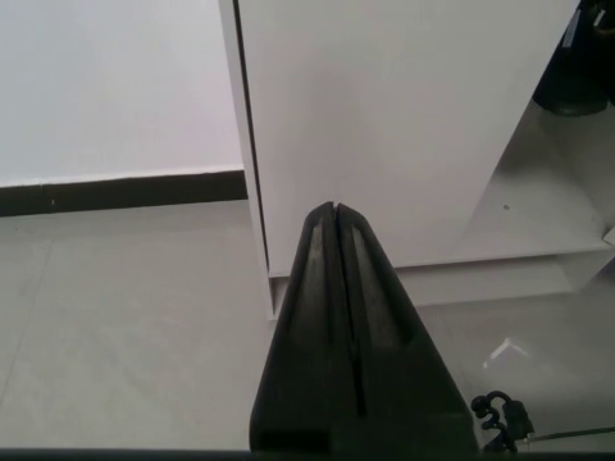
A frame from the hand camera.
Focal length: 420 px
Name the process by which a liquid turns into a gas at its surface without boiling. That process is called evaporation.
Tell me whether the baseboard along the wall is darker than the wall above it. Yes, the baseboard is much darker than the wall.
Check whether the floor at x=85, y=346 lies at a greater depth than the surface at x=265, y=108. Yes.
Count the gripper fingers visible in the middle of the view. Two fingers.
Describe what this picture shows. A dark gripper points toward a white cabinet with an open section on the right, standing on a pale, shiny floor beside a white wall.
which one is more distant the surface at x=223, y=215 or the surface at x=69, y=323 surface at x=223, y=215
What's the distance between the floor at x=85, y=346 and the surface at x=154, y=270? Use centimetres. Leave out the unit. 13.4
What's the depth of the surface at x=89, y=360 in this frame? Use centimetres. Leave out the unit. 52.5
